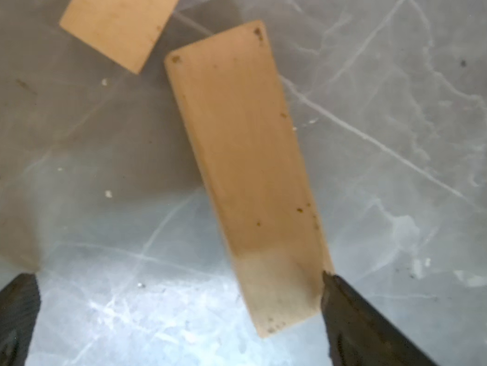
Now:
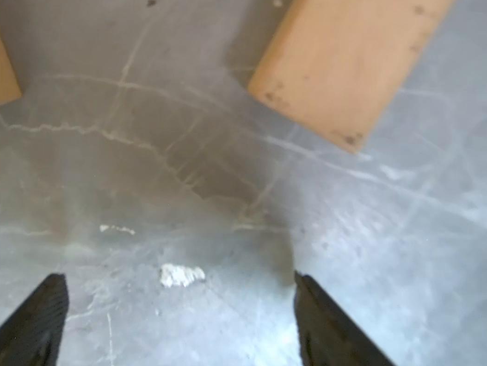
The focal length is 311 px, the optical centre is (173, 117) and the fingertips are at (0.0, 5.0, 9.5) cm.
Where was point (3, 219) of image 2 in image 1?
out of view
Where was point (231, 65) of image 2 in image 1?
[64, 239]
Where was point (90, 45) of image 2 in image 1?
out of view
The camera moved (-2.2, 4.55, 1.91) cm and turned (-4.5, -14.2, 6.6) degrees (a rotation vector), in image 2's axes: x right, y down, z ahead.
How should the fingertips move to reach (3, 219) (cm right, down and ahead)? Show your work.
Same point in image 1: out of view, so can't triangulate
Depth ≈ 10.9 cm
Right of the camera ≈ -6.0 cm
Down from the camera ≈ 3.4 cm
From the fingertips = (right, down, depth) - fingertips = (-6.0, 3.4, 10.9) - (0.0, 5.0, 9.5) = (-6.0, -1.6, 1.4) cm
Between the fingers? no
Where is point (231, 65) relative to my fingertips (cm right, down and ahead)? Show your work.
Same point in image 1: (64, 239)
Lens distortion: small
Without the rotation = (64, 239) rotated by (4.5, 14.2, -6.6) degrees = (159, 213)
Parallax in y = 213 - 65 = 148 px
Pixels from centre = 213 - 117 = 96 px
Depth = (focal length · move down - pixels from centre · move ahead) / parallax = (311 · 4.55 - 96 · 1.91) / 148 = (1415.05 - 183.36) / 148 = 1231.69 / 148 = 8.3 cm
Right of the camera = (x - centre x) · depth / focal length = (231 - 173) · 8.3 / 311 = 1.5 cm
Down from the camera = (y - centre y) · depth / focal length = (65 - 117) · 8.3 / 311 = -1.4 cm
From the fingertips = (right, down, depth) - fingertips = (1.5, -1.4, 8.3) - (0.0, 5.0, 9.5) = (1.5, -6.4, -1.2) cm
Between the fingers? no
